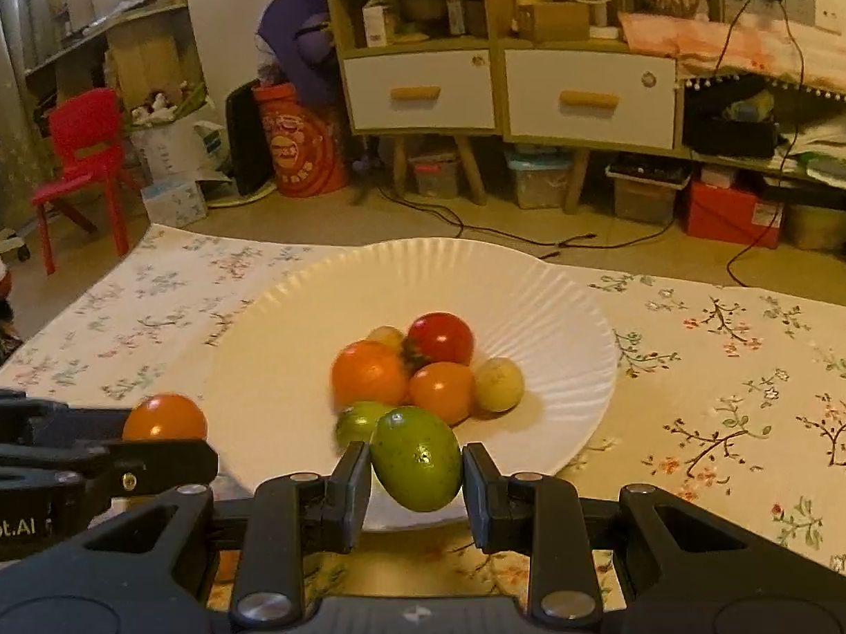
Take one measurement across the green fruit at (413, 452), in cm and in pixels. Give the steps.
True span ≈ 3.2 cm
Edges: (393, 410), (441, 508)
Apparent span = √((441 - 393)² + (508 - 410)²) = 109 px
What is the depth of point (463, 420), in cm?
25.5
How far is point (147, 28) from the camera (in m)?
1.377
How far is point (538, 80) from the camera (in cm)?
94.3
